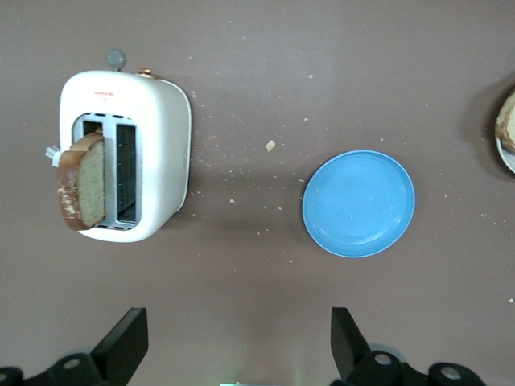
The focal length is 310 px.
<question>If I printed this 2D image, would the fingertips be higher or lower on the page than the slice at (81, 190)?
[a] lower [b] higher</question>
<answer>a</answer>
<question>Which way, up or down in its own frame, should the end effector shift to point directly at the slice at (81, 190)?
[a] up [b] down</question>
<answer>a</answer>
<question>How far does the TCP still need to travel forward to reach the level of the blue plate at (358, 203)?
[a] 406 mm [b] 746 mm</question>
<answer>a</answer>
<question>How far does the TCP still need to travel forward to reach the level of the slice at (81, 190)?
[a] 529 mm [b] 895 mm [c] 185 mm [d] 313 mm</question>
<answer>c</answer>
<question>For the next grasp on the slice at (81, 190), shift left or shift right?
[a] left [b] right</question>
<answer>a</answer>
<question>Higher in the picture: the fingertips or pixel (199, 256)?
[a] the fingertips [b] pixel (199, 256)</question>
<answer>b</answer>
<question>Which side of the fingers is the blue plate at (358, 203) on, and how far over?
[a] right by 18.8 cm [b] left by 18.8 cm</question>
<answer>a</answer>
